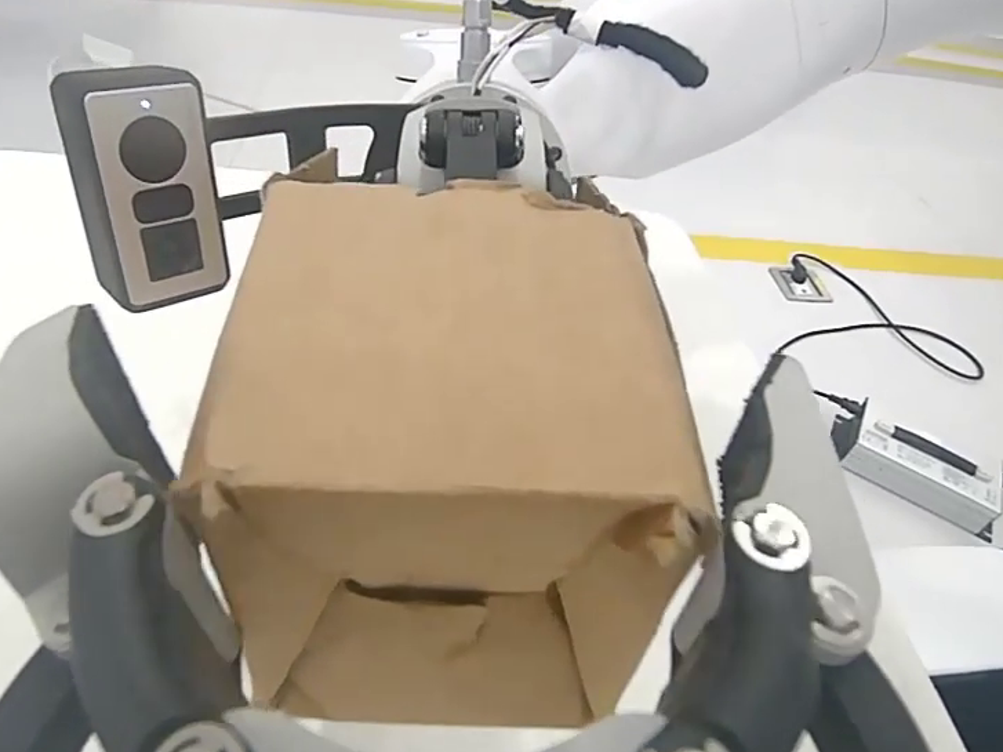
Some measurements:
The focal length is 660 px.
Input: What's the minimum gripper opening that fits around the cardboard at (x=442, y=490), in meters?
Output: 0.073 m
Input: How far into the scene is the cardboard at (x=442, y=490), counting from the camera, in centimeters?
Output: 8.8 cm
